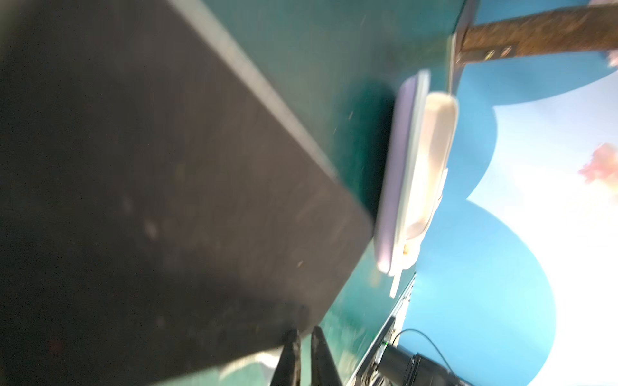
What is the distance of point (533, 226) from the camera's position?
50.4 cm

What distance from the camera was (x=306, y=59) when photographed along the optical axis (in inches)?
4.01

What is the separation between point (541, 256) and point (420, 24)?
0.608 metres

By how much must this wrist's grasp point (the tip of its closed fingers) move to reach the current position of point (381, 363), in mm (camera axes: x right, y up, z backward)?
(157, -254, -348)

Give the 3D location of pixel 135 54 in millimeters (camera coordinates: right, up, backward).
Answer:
(-42, 35, -53)

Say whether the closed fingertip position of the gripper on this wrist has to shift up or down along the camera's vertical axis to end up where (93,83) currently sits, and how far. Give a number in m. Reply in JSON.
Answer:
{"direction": "up", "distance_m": 0.077}

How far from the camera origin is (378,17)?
14.2cm

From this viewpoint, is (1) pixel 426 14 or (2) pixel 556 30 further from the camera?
(2) pixel 556 30

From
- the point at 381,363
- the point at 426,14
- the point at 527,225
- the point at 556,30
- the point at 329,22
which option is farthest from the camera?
the point at 527,225

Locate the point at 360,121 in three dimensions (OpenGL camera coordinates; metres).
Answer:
(0.041, 0.058, -0.161)

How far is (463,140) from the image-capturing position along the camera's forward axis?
53.0cm

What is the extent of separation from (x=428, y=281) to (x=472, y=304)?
0.117m

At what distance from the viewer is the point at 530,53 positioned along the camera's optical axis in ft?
1.088

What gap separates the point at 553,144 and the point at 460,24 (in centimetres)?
34.1

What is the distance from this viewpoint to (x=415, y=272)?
2.204 ft

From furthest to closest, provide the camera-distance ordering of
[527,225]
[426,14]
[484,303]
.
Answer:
[484,303], [527,225], [426,14]

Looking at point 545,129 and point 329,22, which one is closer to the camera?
point 329,22

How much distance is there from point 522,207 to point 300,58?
2.161 ft

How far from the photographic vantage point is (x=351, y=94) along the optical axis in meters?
0.138

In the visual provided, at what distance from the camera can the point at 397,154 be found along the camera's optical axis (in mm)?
178

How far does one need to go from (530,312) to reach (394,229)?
0.648m

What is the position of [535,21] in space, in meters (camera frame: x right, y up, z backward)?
(0.337, 0.254, -0.317)

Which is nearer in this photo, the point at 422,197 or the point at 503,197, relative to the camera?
the point at 422,197

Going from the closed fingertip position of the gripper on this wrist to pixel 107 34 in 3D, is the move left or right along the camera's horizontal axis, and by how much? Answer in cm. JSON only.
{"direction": "left", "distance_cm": 4.5}

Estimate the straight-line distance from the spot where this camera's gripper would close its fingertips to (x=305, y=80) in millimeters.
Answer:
107

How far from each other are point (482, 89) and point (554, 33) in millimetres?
190

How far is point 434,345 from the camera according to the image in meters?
0.703
